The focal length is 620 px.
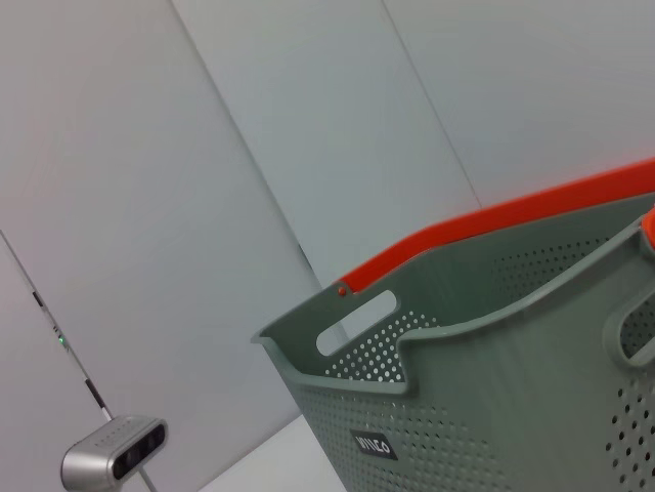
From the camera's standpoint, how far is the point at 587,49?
48.3 centimetres

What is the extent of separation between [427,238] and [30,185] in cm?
54.3

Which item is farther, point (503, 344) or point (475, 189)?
point (475, 189)

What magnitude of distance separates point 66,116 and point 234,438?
20.38 inches

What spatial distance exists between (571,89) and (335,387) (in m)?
0.31

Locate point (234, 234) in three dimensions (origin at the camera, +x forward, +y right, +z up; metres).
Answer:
(0.956, -0.153, 0.021)

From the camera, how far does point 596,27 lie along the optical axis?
47.0 centimetres

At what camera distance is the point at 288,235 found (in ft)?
3.26

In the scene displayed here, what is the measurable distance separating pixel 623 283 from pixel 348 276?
0.37 meters

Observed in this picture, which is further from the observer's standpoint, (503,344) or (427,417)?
(427,417)

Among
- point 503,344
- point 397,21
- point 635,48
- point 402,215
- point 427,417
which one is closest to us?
point 503,344

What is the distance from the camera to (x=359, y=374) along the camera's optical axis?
660mm

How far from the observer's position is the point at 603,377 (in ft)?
1.06

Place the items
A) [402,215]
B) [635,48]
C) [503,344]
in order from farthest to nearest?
[402,215] → [635,48] → [503,344]

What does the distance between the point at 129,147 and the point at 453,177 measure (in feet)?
1.62

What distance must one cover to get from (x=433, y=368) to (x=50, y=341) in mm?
659

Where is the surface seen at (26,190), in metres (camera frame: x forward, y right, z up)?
(0.845, -0.415, 0.078)

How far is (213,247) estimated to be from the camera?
0.94 m

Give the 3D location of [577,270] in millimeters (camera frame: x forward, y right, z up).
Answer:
(312, 122, -11)

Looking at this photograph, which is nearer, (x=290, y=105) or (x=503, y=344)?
(x=503, y=344)

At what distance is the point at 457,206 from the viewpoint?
0.68m

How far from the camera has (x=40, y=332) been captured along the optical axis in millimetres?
834

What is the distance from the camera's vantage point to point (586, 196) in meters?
0.52
